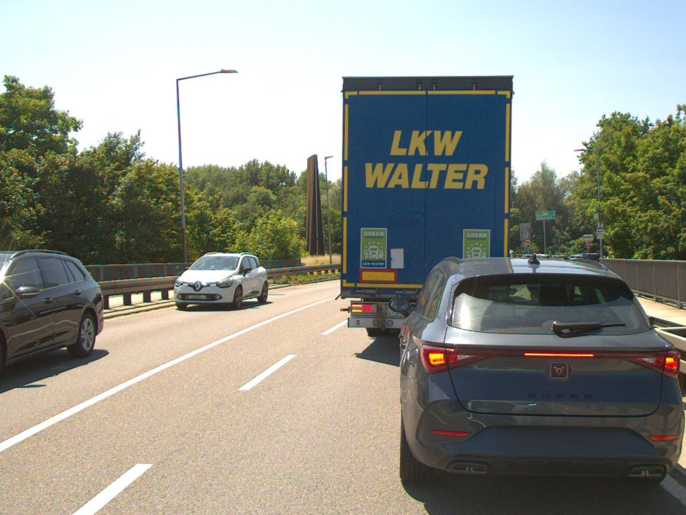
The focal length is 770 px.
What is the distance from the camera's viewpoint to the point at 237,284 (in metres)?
21.0

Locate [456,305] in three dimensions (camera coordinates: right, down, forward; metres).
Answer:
(0.69, 0.28, 4.60)

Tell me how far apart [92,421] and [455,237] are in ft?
19.9

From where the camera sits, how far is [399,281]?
455 inches

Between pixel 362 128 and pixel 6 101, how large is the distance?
91.1 ft

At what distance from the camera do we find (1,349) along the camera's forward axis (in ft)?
29.2

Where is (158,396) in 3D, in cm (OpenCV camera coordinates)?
(-192, 138, 818)

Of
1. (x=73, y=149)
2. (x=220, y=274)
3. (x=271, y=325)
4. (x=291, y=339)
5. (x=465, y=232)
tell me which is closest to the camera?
(x=465, y=232)

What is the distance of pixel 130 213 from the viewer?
109 ft

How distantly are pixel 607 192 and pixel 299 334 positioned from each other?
154 feet

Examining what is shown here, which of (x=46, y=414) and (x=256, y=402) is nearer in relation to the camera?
(x=46, y=414)

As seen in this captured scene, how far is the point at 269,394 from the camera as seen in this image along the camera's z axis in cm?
824

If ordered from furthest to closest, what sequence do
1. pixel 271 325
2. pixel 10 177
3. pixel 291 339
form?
1. pixel 10 177
2. pixel 271 325
3. pixel 291 339

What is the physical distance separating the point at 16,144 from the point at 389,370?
27.7 meters

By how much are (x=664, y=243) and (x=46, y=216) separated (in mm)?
31255

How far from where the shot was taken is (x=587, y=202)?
58.1 meters

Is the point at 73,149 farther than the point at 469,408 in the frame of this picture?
Yes

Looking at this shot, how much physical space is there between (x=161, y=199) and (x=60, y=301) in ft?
77.6

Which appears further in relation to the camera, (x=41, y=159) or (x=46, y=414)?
(x=41, y=159)

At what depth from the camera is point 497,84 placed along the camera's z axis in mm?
11234

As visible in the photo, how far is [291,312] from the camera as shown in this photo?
63.9 feet

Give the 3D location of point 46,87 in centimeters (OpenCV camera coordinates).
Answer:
(-1309, -717, 3472)

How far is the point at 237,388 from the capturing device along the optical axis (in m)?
8.48
